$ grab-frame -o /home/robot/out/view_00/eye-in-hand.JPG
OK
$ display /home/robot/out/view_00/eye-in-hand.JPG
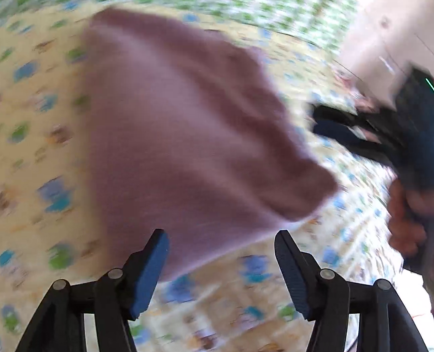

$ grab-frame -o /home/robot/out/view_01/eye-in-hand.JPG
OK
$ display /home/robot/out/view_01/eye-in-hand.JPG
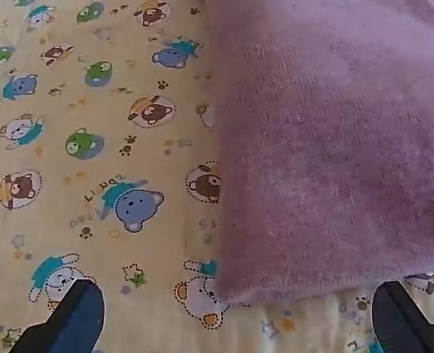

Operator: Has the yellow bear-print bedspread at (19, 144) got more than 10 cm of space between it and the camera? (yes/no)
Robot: Yes.
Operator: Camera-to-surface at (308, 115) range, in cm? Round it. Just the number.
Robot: 19
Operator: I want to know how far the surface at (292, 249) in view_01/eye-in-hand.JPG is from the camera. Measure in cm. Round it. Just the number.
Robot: 17
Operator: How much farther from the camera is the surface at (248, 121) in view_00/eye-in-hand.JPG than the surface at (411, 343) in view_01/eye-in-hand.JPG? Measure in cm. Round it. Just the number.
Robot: 12
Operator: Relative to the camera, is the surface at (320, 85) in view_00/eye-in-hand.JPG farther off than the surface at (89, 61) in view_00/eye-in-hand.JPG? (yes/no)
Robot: Yes.
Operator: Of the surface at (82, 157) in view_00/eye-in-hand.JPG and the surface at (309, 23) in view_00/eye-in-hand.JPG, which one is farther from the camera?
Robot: surface at (309, 23) in view_00/eye-in-hand.JPG
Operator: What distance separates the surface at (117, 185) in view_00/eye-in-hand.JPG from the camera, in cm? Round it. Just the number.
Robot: 13
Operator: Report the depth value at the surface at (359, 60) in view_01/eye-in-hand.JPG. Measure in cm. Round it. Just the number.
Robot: 20
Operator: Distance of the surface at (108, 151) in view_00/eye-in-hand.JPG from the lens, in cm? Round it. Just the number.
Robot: 13
